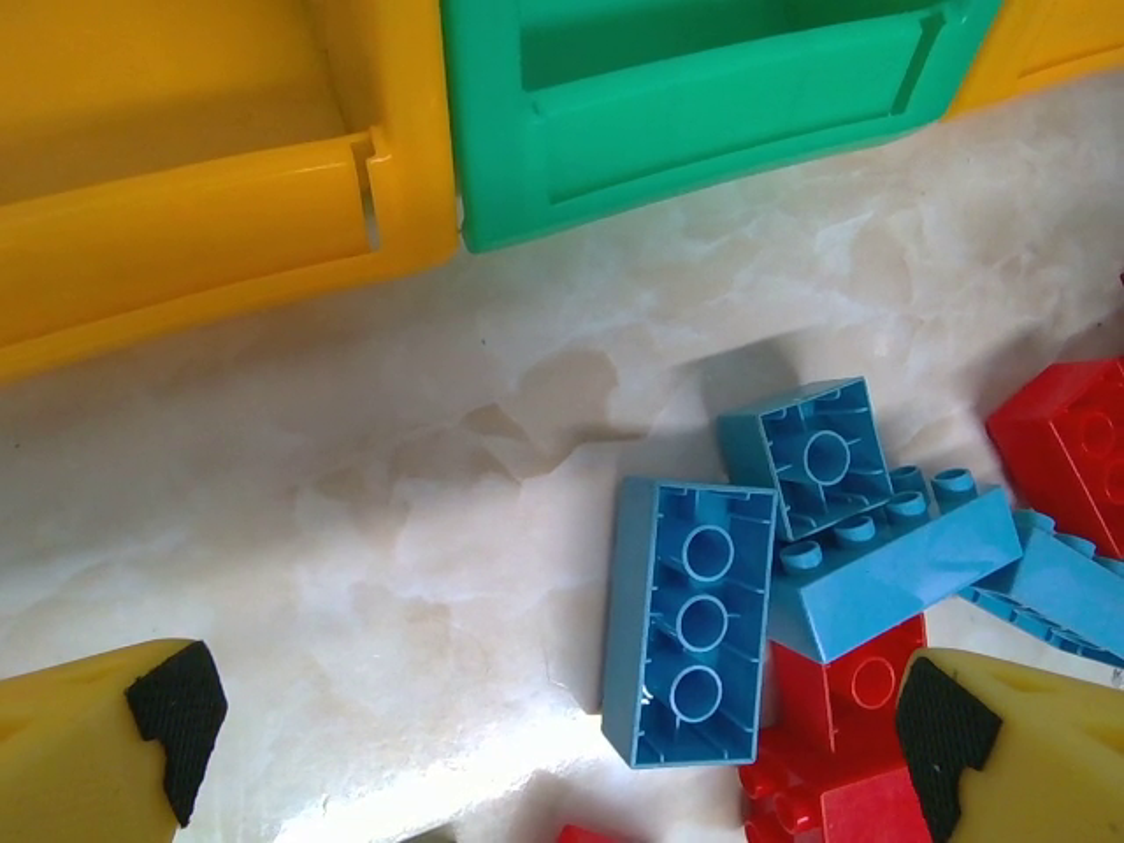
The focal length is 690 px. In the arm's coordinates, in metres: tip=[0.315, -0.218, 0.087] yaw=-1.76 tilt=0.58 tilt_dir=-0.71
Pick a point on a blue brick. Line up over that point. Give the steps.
Blue brick: pixel (692, 554)
Spot straight below the gripper: (458, 584)
Error right in the picture ≈ 0.054 m
Error up in the picture ≈ 0.007 m
Picture right, in the arm's axes = (cos(yaw), sin(yaw)) = (cos(-1.76), sin(-1.76)) = (-0.188, -0.982)
Picture up, in the arm's axes = (-sin(yaw), cos(yaw)) = (0.982, -0.188)
Move = error right · picture right + error up · picture up = 0.054 · (-0.188, -0.982) + 0.007 · (0.982, -0.188) = (-0.003, -0.054) m
Goal = tip + move = (0.315, -0.218) + (-0.003, -0.054) = (0.312, -0.272) m
Distance to move = √((-0.003)² + (-0.054)²) = 0.054 m
Lined up before the move (within 0.02 m)? 0.054 ≥ 0.02, so no
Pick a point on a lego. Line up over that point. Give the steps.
Lego: pixel (887, 562)
Spot straight below the gripper: (458, 584)
Error right in the picture ≈ 0.095 m
Error up in the picture ≈ 0.006 m
Picture right, in the arm's axes = (cos(yaw), sin(yaw)) = (cos(-1.76), sin(-1.76)) = (-0.188, -0.982)
Picture up, in the arm's axes = (-sin(yaw), cos(yaw)) = (0.982, -0.188)
Move = error right · picture right + error up · picture up = 0.095 · (-0.188, -0.982) + 0.006 · (0.982, -0.188) = (-0.012, -0.094) m
Goal = tip + move = (0.315, -0.218) + (-0.012, -0.094) = (0.303, -0.312) m
Distance to move = √((-0.012)² + (-0.094)²) = 0.095 m
Lined up before the move (within 0.02 m)? 0.095 ≥ 0.02, so no
